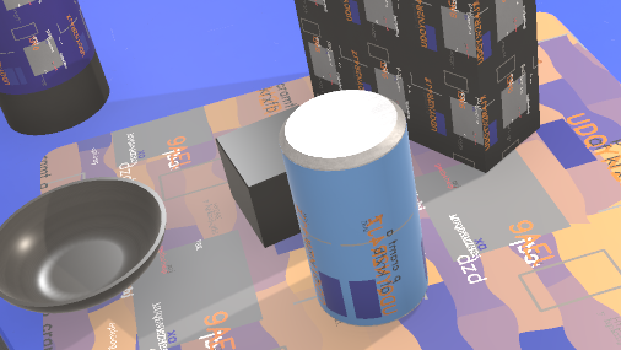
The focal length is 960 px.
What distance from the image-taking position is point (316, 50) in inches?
27.21

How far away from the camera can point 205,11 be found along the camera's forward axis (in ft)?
2.86

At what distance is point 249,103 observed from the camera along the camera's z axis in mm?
739

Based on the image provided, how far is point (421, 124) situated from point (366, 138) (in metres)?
0.18

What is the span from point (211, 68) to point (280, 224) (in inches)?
9.21

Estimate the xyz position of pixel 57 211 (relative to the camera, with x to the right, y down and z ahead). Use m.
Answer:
(-0.172, 0.025, 0.646)

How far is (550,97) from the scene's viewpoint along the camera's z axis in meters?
0.68

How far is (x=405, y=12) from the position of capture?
0.59m

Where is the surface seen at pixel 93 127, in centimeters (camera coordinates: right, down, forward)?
(-17.2, -3.8, 75.4)

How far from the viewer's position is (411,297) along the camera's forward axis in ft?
1.75

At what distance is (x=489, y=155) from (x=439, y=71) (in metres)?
0.07

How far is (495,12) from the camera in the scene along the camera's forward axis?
0.57 meters

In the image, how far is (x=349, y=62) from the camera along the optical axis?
66.9 cm

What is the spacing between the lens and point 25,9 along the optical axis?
693 mm

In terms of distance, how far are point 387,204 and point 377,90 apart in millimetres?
191

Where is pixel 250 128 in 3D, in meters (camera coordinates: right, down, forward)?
(-0.039, -0.030, 0.624)
